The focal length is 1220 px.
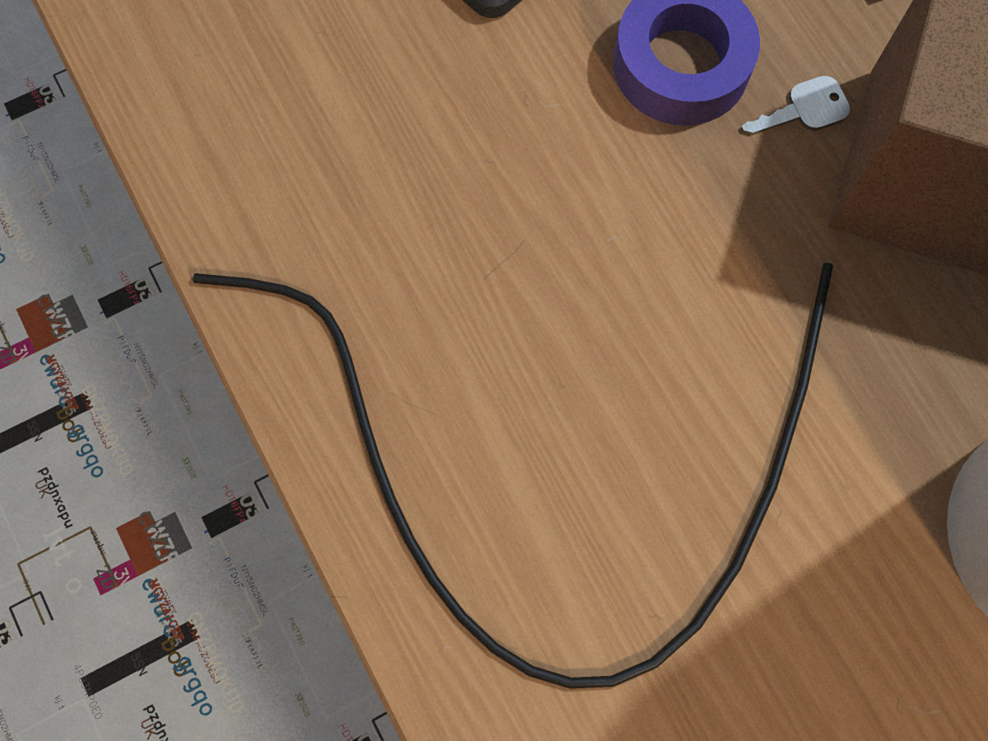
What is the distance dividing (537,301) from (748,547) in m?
0.12

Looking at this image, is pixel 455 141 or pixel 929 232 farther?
pixel 455 141

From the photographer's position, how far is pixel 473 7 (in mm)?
502

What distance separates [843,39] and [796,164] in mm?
62

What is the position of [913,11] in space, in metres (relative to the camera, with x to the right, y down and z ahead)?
(0.152, -0.131, 0.442)

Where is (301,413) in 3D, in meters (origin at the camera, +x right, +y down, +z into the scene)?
(-0.072, 0.016, 0.454)

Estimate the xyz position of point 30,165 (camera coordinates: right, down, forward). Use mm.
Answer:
(-444, -196, 1166)

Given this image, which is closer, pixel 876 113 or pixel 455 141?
pixel 876 113

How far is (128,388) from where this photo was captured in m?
1.10

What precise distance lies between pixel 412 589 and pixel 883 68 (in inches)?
10.50

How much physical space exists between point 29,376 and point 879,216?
2.826ft

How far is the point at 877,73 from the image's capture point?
48.0 centimetres

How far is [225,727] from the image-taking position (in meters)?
1.02

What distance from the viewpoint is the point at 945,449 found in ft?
1.49

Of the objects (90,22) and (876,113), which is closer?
(876,113)

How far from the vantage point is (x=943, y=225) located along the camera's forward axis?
0.45m

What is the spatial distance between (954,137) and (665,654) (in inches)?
7.85

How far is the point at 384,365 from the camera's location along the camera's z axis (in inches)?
18.10

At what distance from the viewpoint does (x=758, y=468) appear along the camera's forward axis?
450 mm

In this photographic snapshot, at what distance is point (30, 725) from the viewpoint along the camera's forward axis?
1.01m

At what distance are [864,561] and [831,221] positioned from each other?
0.431ft
